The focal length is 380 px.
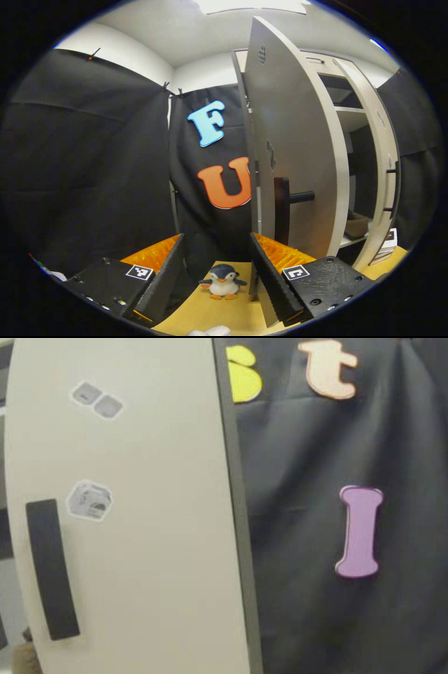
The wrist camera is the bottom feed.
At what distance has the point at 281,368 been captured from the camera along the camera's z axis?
3.708 ft

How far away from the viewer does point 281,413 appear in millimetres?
1098

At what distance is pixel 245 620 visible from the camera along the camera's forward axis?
0.446 meters

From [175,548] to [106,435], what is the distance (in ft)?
0.556

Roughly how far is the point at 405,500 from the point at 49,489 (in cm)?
104.9

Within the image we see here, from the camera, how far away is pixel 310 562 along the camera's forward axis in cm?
102.3

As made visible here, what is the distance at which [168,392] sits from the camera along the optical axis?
1.429 feet

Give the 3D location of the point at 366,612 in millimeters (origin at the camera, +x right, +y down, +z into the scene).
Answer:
(443, 352, 1012)

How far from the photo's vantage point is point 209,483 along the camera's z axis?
17.57 inches

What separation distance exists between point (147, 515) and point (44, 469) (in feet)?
0.427

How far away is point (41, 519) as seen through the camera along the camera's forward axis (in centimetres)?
33.8

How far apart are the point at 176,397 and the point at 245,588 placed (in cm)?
29.0

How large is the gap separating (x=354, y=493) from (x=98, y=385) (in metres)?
0.868

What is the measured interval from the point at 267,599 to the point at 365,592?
12.25 inches

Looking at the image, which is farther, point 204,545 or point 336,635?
point 336,635

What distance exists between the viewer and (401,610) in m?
1.020

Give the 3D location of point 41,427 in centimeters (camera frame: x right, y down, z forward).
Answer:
(-19.6, -11.1, 36.0)

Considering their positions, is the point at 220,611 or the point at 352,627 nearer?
the point at 220,611

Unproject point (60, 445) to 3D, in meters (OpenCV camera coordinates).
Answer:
(-0.174, -0.085, 0.368)

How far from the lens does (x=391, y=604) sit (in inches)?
40.23

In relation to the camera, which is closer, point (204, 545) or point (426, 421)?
point (204, 545)
